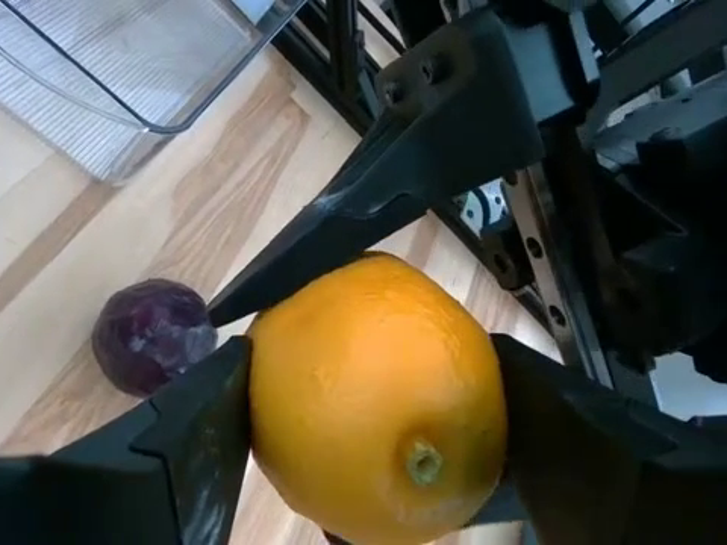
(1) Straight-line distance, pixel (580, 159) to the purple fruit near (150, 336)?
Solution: Somewhere around 21.7 cm.
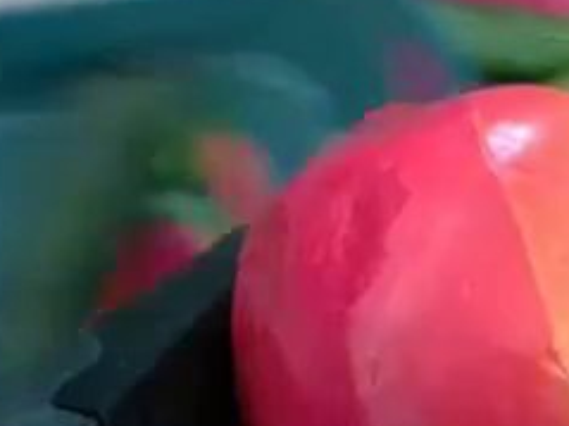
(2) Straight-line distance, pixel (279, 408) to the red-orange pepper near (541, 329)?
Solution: Somewhere around 2.6 cm.
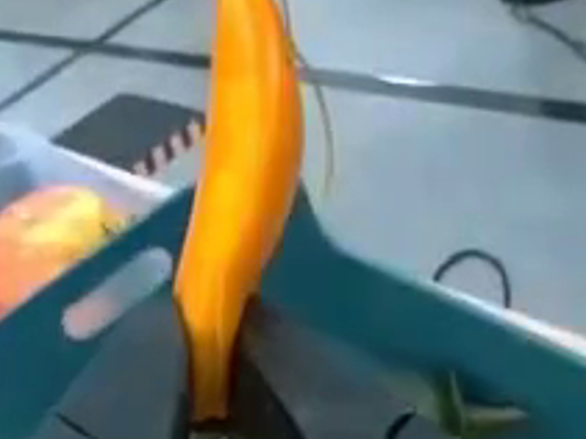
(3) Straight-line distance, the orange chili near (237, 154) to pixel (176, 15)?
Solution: Somewhere around 304.4 cm.
